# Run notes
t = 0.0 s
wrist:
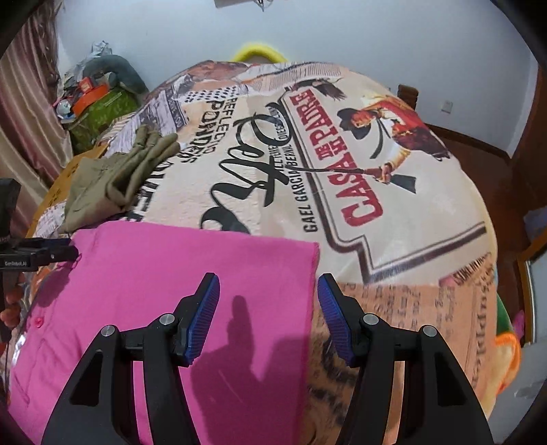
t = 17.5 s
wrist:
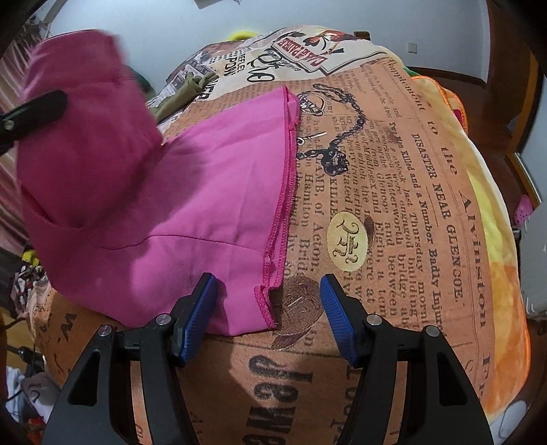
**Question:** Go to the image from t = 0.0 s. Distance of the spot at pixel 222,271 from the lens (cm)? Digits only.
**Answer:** 16.2

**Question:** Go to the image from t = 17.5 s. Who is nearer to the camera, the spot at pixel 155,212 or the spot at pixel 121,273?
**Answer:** spot at pixel 121,273

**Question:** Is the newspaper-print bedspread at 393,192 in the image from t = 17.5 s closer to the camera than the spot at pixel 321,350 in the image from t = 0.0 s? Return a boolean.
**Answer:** False

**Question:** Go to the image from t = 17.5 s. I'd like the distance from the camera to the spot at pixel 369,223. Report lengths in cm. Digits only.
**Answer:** 14.0

